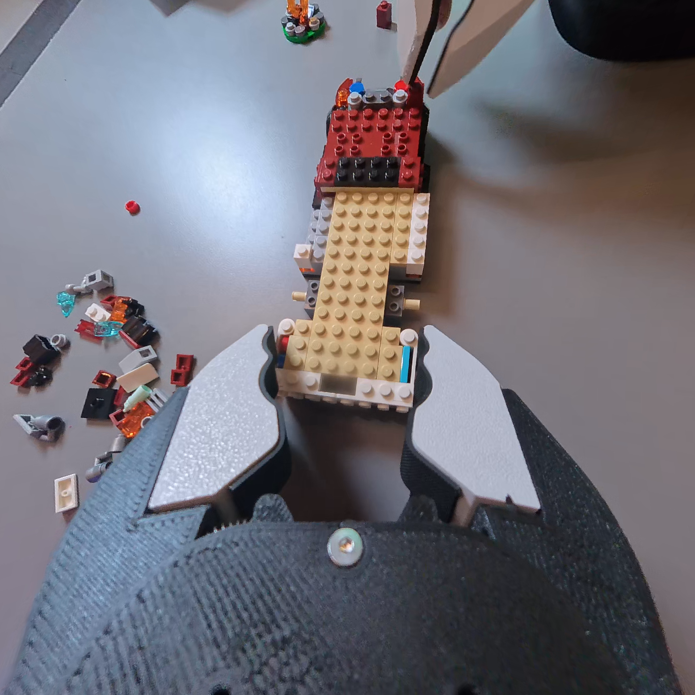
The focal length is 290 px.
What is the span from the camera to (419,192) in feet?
0.487

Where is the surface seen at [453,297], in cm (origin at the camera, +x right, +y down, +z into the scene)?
(5.4, -2.6, 15.0)

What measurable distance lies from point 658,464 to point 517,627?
129mm

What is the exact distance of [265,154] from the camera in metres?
0.194

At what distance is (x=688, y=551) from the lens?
0.361 ft

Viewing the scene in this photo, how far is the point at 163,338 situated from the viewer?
0.166 m

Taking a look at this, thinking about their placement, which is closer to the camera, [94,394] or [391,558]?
[391,558]

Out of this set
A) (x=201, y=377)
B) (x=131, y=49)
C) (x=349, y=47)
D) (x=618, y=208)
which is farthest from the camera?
(x=131, y=49)

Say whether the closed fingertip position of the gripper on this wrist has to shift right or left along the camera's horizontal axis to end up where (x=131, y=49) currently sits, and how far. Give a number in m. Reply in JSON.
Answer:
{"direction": "left", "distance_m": 0.182}

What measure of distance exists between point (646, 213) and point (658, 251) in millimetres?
22

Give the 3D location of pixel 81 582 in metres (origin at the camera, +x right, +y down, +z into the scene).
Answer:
(-0.044, 0.039, 0.048)

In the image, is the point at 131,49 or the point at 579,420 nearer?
the point at 579,420

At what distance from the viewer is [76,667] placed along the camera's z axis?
38 mm

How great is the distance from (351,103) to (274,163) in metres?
0.061

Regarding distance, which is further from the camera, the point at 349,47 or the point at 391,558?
the point at 349,47

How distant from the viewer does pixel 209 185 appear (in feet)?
0.634

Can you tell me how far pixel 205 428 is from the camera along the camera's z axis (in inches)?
3.00

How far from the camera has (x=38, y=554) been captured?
0.462ft

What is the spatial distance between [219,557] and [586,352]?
16.0 centimetres

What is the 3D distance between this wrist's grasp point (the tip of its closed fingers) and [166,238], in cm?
13.6

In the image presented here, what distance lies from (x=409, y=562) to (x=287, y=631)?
20mm

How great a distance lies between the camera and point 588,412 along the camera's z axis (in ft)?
0.418

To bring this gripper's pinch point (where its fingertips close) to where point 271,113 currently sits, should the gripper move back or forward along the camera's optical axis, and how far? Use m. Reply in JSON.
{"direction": "forward", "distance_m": 0.060}

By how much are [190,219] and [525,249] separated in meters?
0.199

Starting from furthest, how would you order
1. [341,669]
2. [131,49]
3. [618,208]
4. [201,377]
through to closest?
[131,49] → [618,208] → [201,377] → [341,669]

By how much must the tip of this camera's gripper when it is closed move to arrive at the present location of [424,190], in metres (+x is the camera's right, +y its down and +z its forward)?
(0.043, -0.078, 0.016)

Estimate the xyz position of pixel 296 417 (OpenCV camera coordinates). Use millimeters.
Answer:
(-25, 35, 144)
